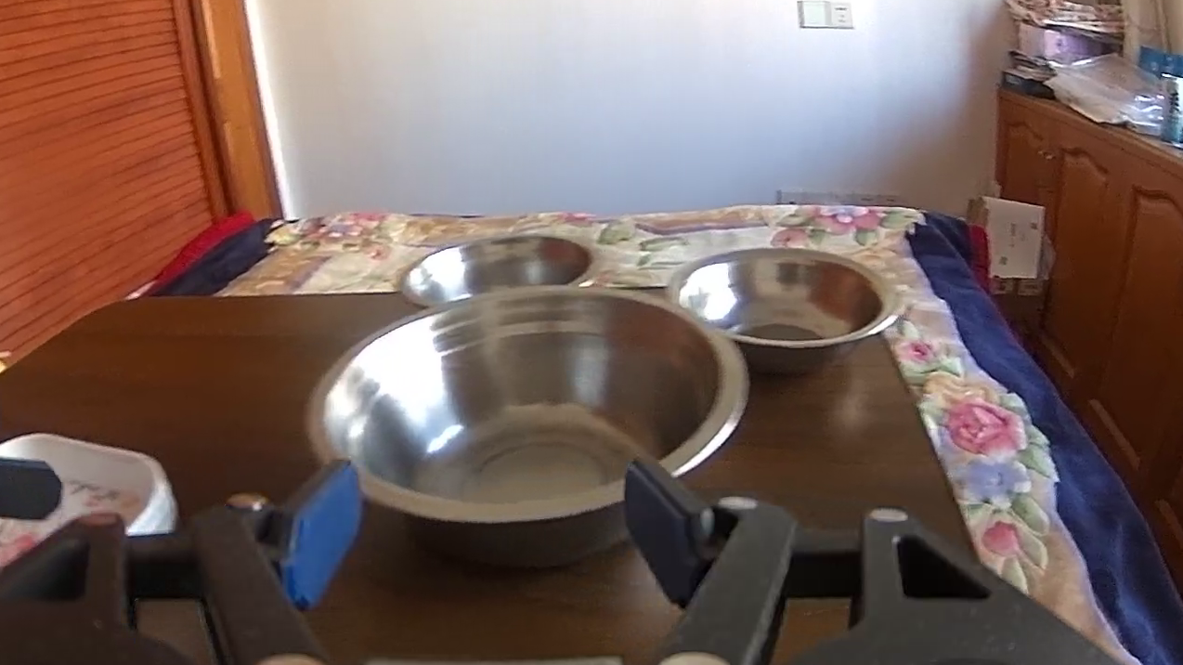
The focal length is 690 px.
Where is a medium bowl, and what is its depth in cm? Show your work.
Position in the image: (497, 268)
Opposite edges: (399, 283), (592, 251)
Size in pixels = sqrt((592 - 399)**2 + (283 - 251)**2) = 196 px
Actual size ~ 12.7 cm
Depth = focal length * actual size / size in pixels = 690 * 12.7 / 196 = 44.7 cm
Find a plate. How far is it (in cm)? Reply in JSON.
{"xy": [112, 488], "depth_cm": 30.0}
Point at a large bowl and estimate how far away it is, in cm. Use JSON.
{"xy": [539, 407], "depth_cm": 34.3}
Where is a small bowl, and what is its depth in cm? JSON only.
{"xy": [788, 301], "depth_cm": 39.1}
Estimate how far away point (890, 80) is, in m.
1.760
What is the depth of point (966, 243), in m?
1.104
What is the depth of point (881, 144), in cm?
184.5
